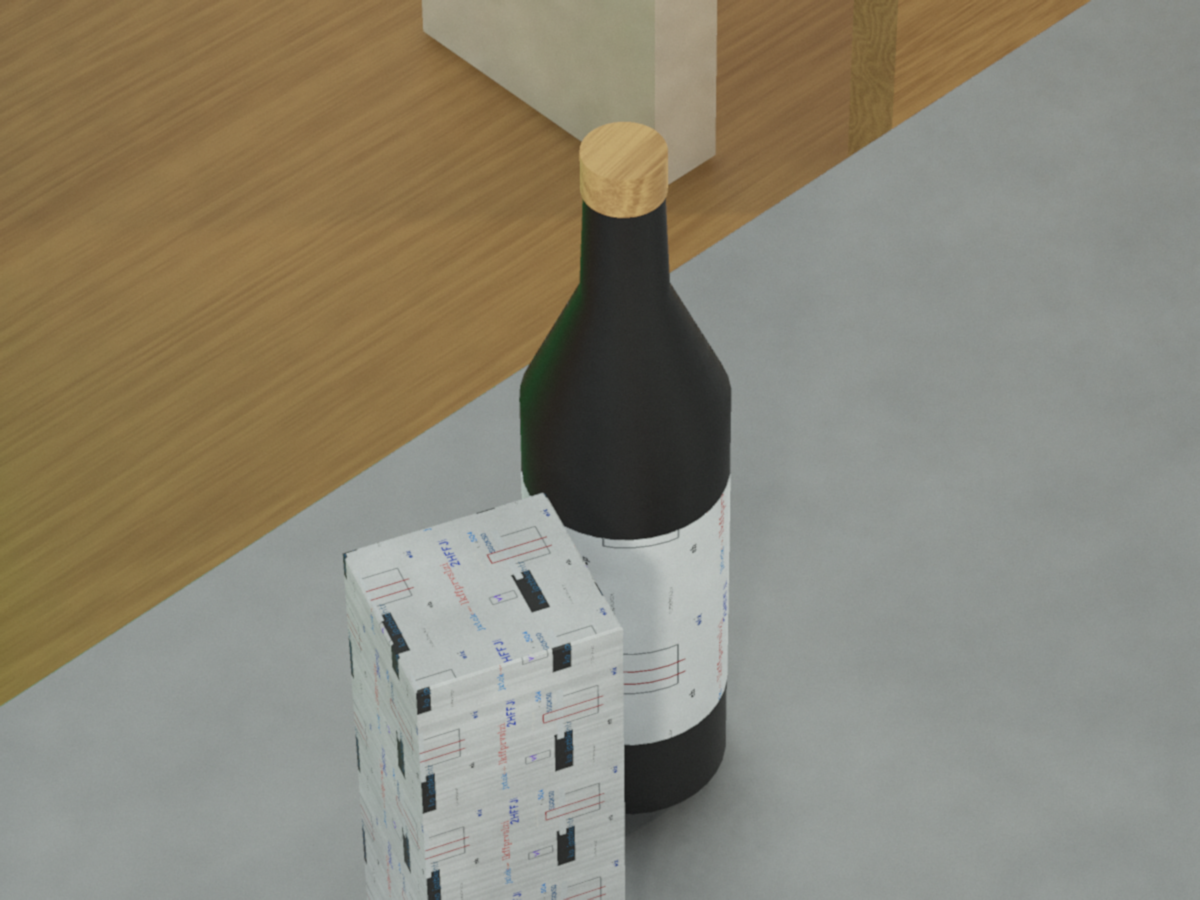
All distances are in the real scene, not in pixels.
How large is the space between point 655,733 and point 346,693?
0.142 metres

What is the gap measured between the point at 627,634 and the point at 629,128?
0.206 m

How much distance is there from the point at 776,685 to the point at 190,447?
4.446ft

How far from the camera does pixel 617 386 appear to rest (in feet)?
5.167

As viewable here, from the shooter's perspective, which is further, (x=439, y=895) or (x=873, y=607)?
(x=873, y=607)

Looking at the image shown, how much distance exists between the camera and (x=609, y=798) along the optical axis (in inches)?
62.06

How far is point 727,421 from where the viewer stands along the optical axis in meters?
1.607

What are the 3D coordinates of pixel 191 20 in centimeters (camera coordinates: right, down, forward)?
(-30.7, -32.3, 339.3)

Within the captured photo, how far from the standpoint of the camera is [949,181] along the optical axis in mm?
1973

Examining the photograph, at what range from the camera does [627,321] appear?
1.566 metres

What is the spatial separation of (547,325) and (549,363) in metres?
1.563

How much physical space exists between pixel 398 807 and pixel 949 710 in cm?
27.3

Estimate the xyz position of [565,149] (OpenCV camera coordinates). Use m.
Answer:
(-0.025, -0.219, 3.285)

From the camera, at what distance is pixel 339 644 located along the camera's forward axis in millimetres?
1781

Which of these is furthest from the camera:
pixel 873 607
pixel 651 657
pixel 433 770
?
pixel 873 607

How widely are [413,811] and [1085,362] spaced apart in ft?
1.507

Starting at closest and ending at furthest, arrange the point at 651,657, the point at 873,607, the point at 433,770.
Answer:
the point at 433,770 < the point at 651,657 < the point at 873,607

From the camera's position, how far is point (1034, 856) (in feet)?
5.581

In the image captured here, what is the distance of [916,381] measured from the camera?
6.181 feet

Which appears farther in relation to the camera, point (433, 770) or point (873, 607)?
point (873, 607)

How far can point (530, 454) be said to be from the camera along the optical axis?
161.1 centimetres

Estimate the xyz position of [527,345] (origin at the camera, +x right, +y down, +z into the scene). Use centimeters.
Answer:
(-5.0, -7.3, 313.9)

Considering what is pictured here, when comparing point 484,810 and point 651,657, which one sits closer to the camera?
point 484,810
